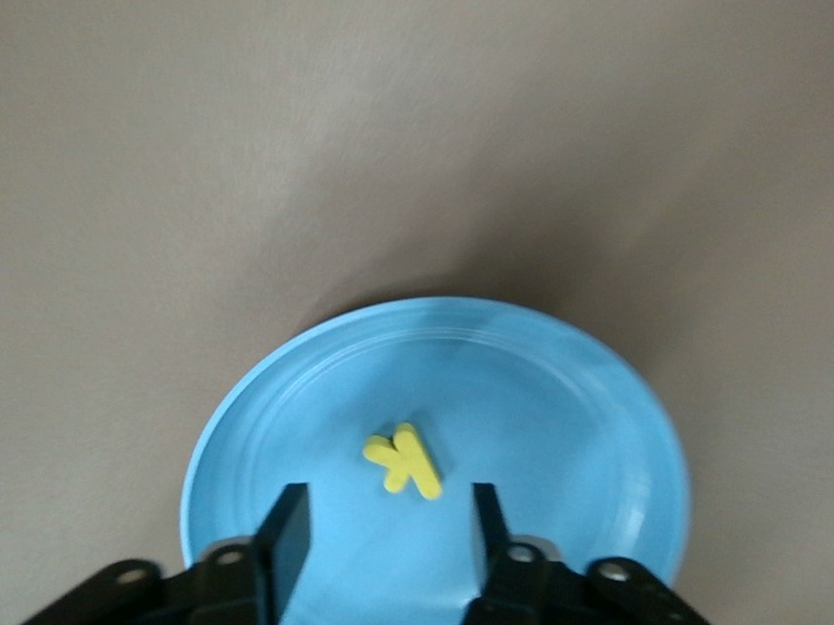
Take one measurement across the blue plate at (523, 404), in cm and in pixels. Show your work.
Physical size ≈ 18.3 cm
Opposite edges: (190, 460), (683, 460)
Size in pixels = 683 - 190 = 493 px
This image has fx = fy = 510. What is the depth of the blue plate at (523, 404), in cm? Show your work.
Distance = focal length * physical size / size in pixels = 510 * 18.3 / 493 = 18.9 cm
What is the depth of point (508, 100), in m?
0.18
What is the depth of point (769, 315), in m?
0.20
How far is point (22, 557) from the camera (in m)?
0.22
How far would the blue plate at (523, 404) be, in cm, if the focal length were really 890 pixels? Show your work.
Distance = focal length * physical size / size in pixels = 890 * 18.3 / 493 = 33.0 cm
